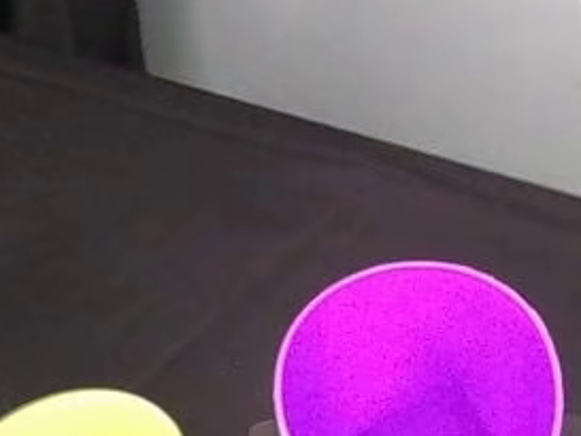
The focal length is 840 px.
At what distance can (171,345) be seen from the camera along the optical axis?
0.42 metres

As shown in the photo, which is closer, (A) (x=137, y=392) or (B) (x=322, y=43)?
(A) (x=137, y=392)

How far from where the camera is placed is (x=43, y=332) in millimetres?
438

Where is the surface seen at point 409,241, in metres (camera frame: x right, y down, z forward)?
(0.069, 0.013, 0.481)

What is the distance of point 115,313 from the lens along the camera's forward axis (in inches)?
17.59

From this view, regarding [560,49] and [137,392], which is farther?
[560,49]

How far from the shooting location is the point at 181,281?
1.528 feet

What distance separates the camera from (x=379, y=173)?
0.55 metres

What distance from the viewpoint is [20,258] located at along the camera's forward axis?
494 millimetres

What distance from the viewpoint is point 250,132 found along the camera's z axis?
23.89 inches

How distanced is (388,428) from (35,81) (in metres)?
0.58

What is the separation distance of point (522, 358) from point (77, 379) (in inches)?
11.08

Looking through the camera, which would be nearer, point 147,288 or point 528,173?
point 147,288

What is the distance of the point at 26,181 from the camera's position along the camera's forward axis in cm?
56.7

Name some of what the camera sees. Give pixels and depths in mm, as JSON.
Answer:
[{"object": "purple cup", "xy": [416, 407], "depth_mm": 195}]

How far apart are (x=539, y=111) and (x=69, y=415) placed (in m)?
0.63

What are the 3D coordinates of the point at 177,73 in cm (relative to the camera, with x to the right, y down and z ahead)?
(-14.5, -18.9, 110.3)

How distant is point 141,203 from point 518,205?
23.4 centimetres
